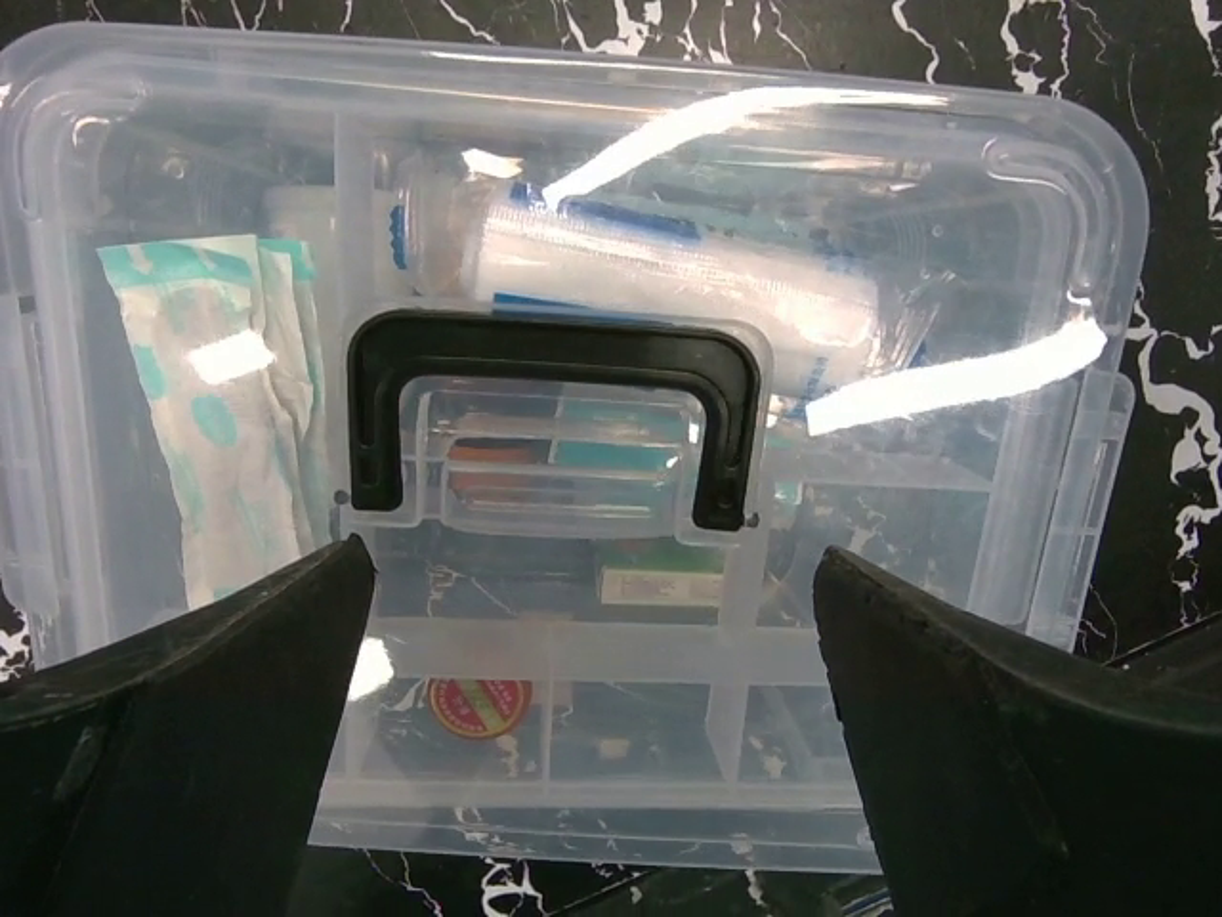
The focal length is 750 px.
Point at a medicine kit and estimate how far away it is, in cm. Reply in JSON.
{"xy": [604, 335], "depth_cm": 14.1}
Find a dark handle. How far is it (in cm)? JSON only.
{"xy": [405, 344], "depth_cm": 14.2}
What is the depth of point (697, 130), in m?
0.142
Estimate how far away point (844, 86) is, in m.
0.142
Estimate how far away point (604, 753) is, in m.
0.178
